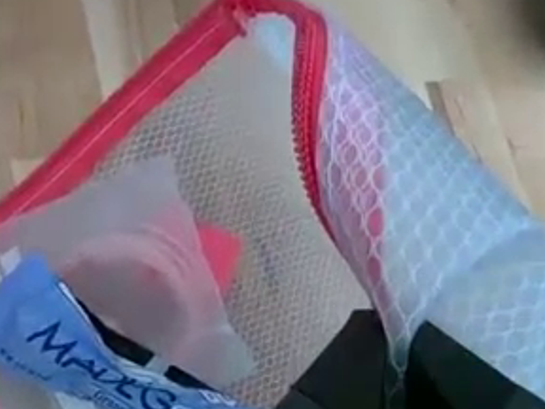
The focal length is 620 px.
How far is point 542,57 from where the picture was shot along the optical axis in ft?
1.27

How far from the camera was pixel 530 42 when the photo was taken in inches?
15.32

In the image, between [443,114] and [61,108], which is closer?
[61,108]

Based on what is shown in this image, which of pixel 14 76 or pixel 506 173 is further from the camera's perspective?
pixel 506 173

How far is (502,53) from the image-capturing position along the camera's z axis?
0.38 meters

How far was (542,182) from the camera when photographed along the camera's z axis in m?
0.36

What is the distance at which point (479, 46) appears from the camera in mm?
376

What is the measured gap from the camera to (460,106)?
0.36 meters

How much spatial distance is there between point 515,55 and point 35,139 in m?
0.29

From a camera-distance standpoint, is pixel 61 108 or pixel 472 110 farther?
pixel 472 110

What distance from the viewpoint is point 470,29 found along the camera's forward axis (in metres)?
0.38

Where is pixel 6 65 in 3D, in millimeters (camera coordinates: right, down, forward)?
(-120, -63, 290)

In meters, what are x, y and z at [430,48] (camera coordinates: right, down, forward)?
(0.095, -0.094, 0.364)

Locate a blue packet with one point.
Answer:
[84,362]

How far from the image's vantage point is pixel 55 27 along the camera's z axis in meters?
0.30

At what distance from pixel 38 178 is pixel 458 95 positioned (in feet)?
0.77

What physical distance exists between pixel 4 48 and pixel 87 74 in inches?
1.47

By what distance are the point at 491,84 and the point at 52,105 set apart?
0.25 m
